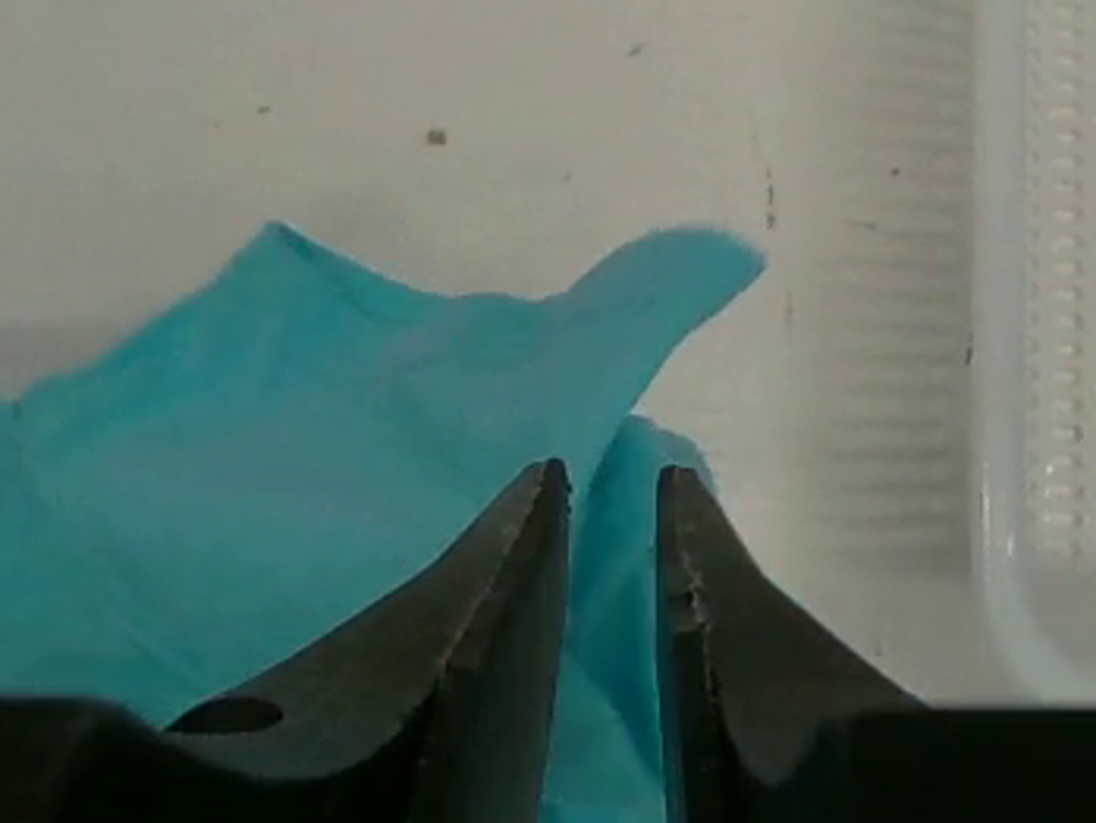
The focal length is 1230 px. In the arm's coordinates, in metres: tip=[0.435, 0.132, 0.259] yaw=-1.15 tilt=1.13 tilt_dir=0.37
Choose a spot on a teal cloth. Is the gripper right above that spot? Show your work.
Teal cloth: pixel (133, 532)
Where the gripper would land: (558, 596)
Error right in the picture ≈ -0.125 m
Error up in the picture ≈ 0.017 m
Picture right, in the arm's axes = (cos(yaw), sin(yaw)) = (cos(-1.15), sin(-1.15)) = (0.408, -0.913)
Picture up, in the arm's axes = (-sin(yaw), cos(yaw)) = (0.913, 0.408)
Move = error right × picture right + error up × picture up = -0.125 × (0.408, -0.913) + 0.017 × (0.913, 0.408) = (-0.035, 0.121) m
Goal = tip + move = (0.435, 0.132) + (-0.035, 0.121) = (0.400, 0.253) m
Length of the move = √((-0.035)² + 0.121²) = 0.126 m
Lined up (within 0.02 m)? 0.126 ≥ 0.02, so no
